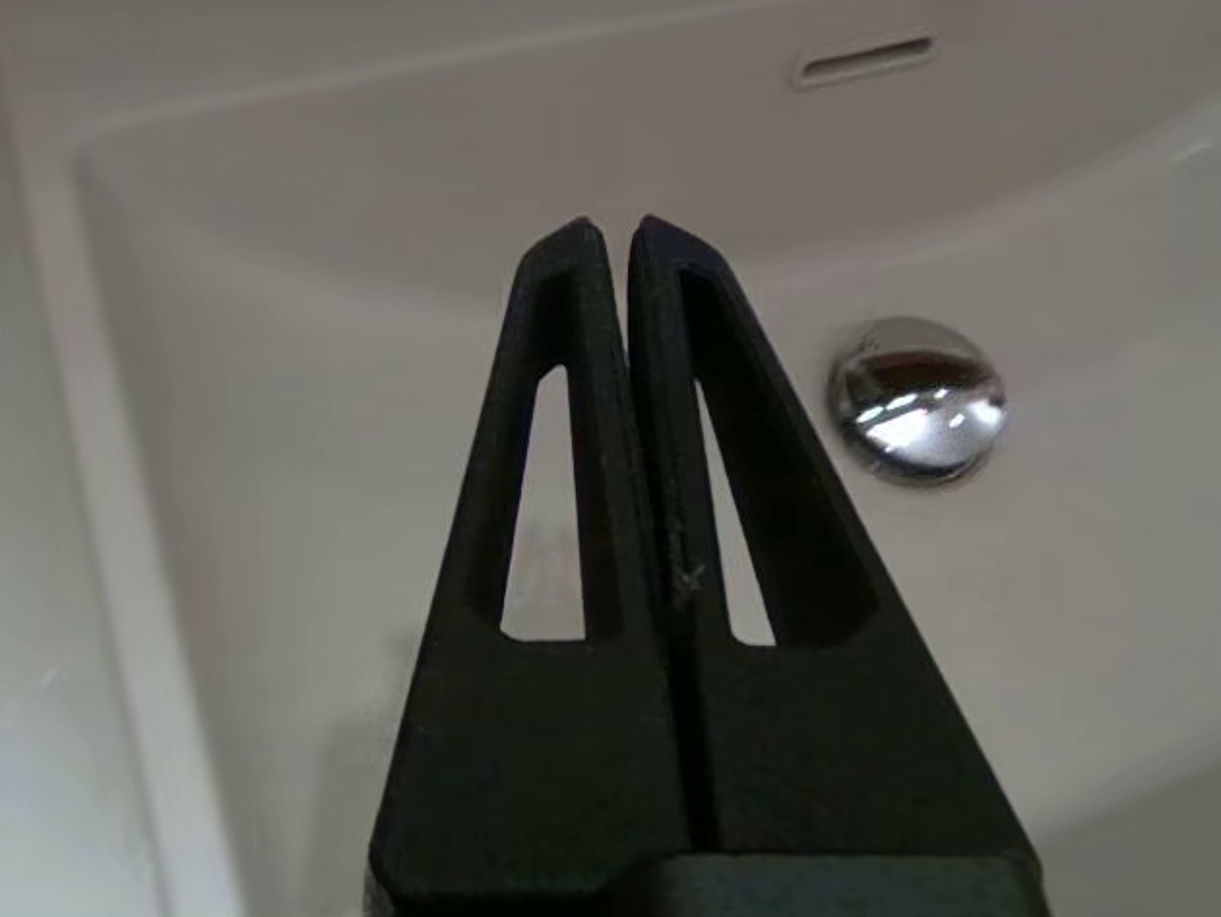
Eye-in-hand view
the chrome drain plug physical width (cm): 6.7
